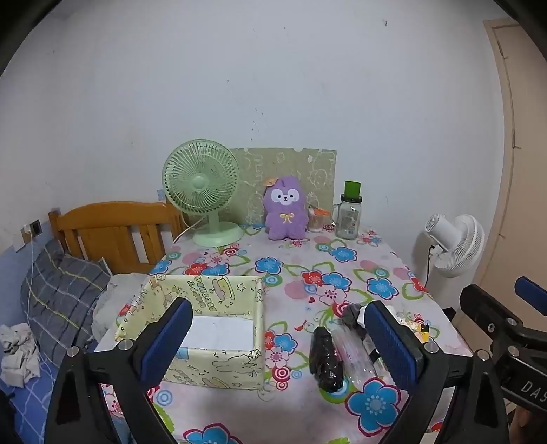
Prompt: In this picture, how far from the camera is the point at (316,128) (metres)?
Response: around 0.686 m

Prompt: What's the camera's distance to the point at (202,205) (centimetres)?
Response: around 56.4 cm

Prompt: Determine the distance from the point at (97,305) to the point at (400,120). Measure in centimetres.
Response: around 137.8 cm

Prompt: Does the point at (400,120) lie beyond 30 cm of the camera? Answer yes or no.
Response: yes

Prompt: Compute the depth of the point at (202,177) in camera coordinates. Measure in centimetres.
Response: around 52.0 cm

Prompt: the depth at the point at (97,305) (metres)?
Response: around 0.591 m

